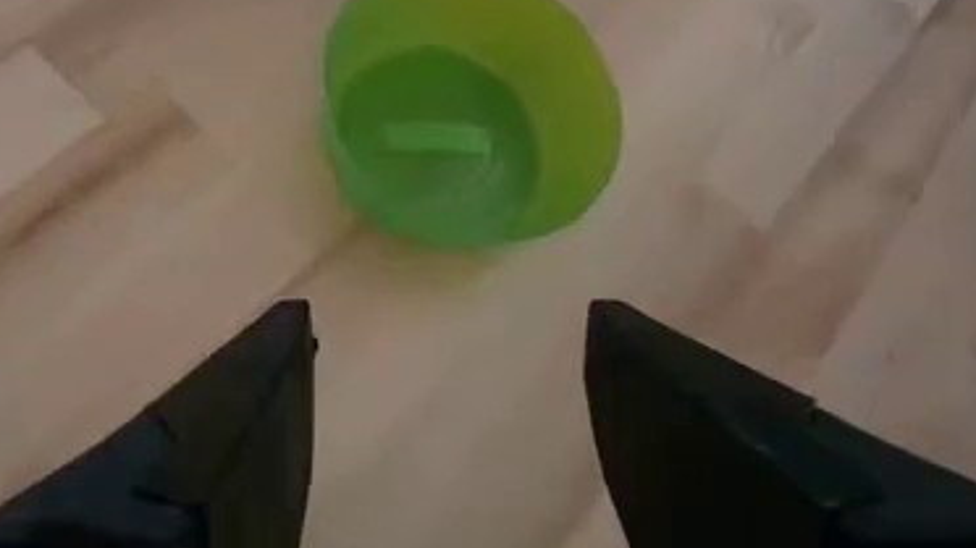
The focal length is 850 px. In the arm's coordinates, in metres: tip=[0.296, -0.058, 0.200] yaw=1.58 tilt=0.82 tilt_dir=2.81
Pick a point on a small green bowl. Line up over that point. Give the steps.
Small green bowl: at (473, 103)
Spot straight below the gripper: (217, 477)
Offset right in the picture ≈ 0.097 m
Offset up in the picture ≈ 0.156 m
Picture right, in the arm's axes = (cos(yaw), sin(yaw)) = (cos(1.58), sin(1.58)) = (-0.009, 1.000)
Picture up, in the arm's axes = (-sin(yaw), cos(yaw)) = (-1.000, -0.009)
Move = offset right * picture right + offset up * picture up = 0.097 * (-0.009, 1.000) + 0.156 * (-1.000, -0.009) = (-0.157, 0.096) m
Goal = tip + move = (0.296, -0.058) + (-0.157, 0.096) = (0.139, 0.038) m
Distance to move = sqrt((-0.157)^2 + 0.096^2) = 0.184 m
Lined up already (within 0.02 m)? 0.184 >= 0.02, so no
